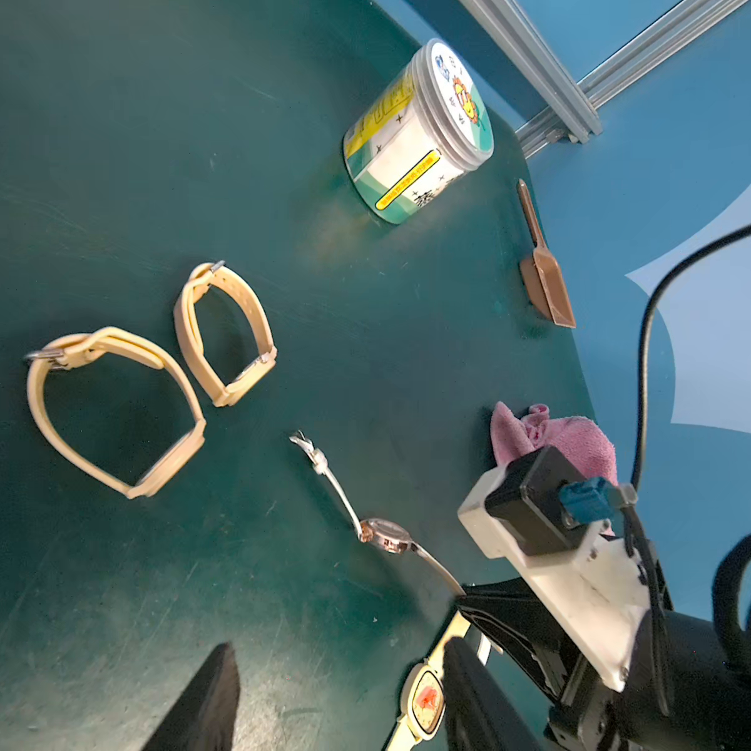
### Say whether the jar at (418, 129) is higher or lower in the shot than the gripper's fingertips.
higher

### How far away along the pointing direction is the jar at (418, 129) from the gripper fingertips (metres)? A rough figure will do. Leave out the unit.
0.27

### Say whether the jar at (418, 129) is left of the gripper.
no

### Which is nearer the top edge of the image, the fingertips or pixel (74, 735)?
the fingertips

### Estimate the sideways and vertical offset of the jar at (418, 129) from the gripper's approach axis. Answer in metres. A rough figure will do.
right: 0.05; up: 0.12

